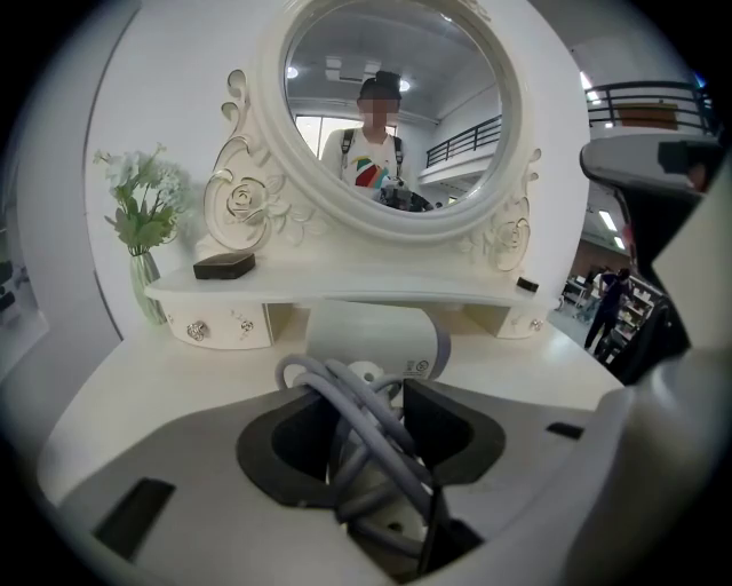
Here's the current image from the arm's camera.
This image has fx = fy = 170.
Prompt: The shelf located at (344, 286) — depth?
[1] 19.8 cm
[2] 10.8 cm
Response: [1]

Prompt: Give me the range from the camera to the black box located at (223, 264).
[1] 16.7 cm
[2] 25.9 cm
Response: [1]

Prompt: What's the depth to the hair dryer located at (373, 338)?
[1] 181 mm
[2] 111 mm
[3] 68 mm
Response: [2]

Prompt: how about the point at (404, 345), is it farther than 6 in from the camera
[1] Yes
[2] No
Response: [2]

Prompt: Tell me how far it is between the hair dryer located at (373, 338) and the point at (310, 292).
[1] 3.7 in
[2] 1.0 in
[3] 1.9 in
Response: [1]

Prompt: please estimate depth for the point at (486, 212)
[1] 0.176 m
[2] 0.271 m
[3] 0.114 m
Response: [2]

